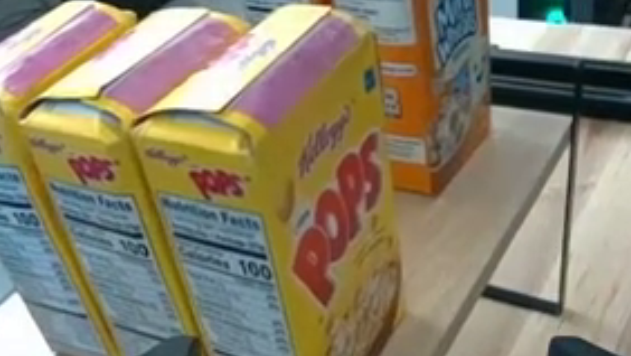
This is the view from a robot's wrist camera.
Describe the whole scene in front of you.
Three small yellow Kellogg's Pops boxes stand side by side on a light-wood surface, with their nutrition labels facing me. An orange box stands behind them, and a black metal frame runs along the right side. Dark tips, probably my gripper, show at the bottom edge.
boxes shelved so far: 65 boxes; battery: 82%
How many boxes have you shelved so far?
65 boxes
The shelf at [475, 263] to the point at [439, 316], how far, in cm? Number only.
3.5
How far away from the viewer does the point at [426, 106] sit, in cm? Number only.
32.2
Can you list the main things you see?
Yellow cereal boxes, an orange box, a wooden shelf
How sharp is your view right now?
It's a bit soft and blurry, though the large lettering is still readable.
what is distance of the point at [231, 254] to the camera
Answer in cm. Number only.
20.5
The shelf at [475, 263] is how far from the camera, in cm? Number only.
30.9
